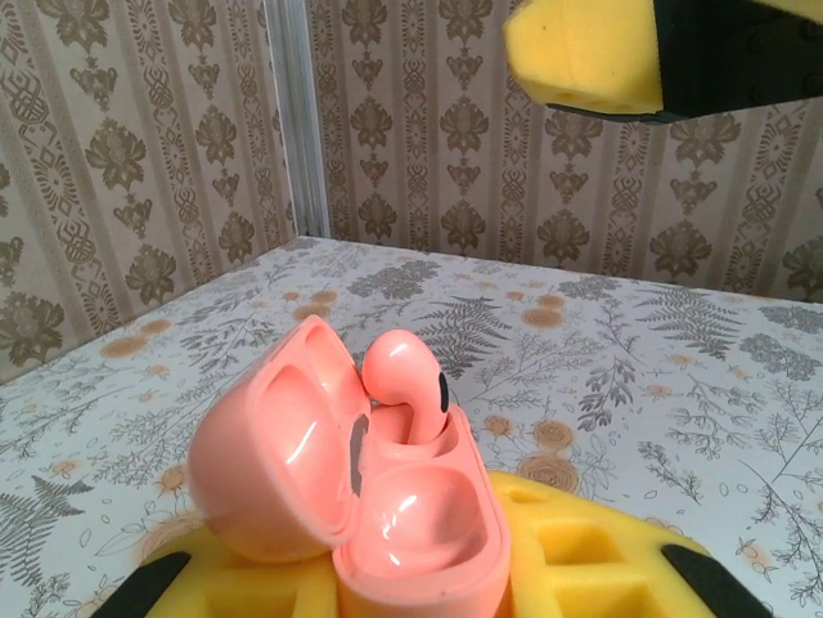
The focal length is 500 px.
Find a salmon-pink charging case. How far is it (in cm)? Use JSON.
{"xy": [304, 470], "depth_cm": 6.6}
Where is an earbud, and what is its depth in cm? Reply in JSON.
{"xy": [401, 370], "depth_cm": 9.5}
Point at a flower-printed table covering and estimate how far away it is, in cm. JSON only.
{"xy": [659, 402], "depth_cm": 38.0}
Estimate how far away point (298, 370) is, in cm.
7.9
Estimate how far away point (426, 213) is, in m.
0.740
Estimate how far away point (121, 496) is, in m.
0.312
